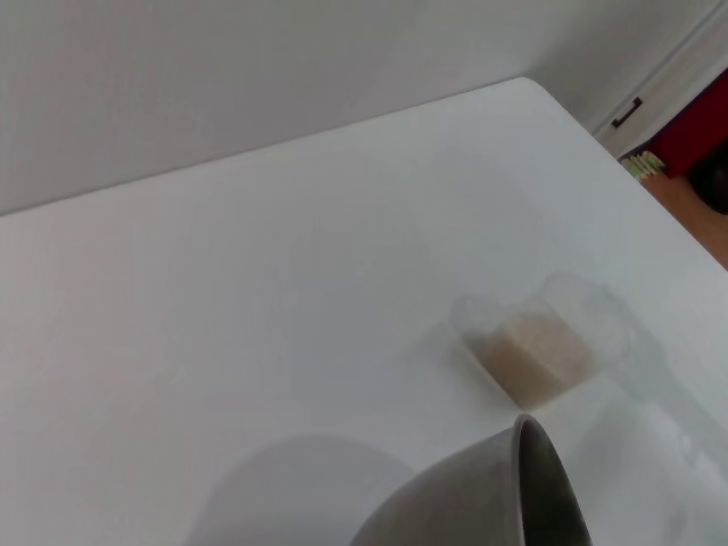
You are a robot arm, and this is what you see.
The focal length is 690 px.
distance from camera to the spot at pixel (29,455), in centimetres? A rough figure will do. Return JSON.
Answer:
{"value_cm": 31}
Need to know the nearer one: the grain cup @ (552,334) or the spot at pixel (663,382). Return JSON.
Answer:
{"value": "grain cup @ (552,334)"}
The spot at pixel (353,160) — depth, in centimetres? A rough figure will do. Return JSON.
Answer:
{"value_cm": 55}
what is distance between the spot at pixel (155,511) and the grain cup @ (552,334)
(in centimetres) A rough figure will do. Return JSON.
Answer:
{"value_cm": 29}
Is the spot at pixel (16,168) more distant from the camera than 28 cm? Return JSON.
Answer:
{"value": true}
